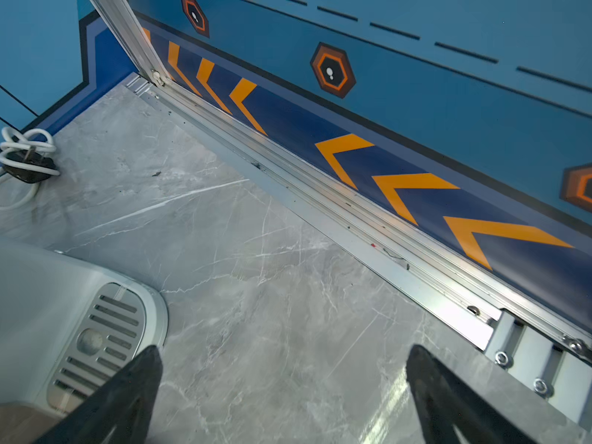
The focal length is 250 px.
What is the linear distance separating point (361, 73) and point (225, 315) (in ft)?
0.787

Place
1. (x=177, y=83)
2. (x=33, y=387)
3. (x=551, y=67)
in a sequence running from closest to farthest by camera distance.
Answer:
(x=551, y=67)
(x=33, y=387)
(x=177, y=83)

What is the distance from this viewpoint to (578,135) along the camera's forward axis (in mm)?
144

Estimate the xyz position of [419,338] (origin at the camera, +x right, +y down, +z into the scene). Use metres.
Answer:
(0.108, 0.096, 0.227)

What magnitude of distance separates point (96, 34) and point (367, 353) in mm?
602

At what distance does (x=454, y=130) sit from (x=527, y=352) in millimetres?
196

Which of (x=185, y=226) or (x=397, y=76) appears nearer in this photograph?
(x=397, y=76)

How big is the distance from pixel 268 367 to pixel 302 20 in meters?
0.280

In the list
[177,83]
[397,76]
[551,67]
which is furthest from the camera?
[177,83]

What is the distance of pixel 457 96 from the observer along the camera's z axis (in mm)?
168

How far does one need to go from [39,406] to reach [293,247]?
0.891 ft

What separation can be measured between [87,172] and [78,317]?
0.210 m

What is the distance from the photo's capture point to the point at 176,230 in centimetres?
29.3

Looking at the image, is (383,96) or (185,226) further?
(185,226)

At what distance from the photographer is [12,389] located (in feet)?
0.684

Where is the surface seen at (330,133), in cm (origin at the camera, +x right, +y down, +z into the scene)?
(3.9, -9.3, 28.3)

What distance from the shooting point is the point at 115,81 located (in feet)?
1.502

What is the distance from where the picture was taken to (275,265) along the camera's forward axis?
0.265m

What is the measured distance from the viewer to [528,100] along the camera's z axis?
0.480ft

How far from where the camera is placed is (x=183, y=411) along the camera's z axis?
22.1 cm

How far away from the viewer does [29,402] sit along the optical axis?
21.9cm

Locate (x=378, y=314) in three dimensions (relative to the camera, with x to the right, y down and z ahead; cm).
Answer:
(7.6, 8.0, 23.8)

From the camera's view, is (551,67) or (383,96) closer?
(551,67)
